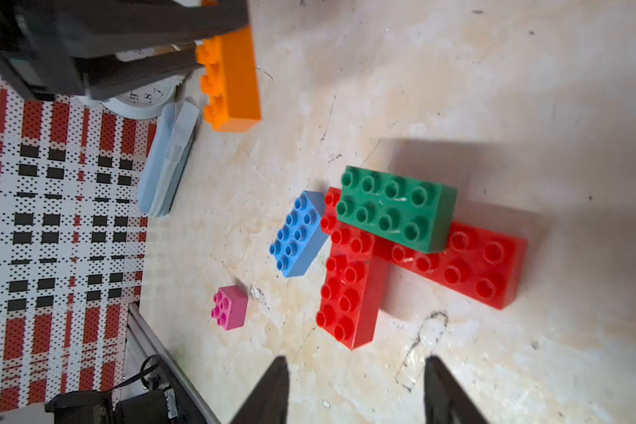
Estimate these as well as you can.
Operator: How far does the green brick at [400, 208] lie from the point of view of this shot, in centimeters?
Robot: 15 cm
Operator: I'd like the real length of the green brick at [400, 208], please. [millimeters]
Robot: 62 mm
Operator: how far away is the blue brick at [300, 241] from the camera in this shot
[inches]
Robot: 9 in
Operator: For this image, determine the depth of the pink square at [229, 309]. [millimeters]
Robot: 305 mm
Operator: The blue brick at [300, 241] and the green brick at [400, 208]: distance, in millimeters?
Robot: 103 mm
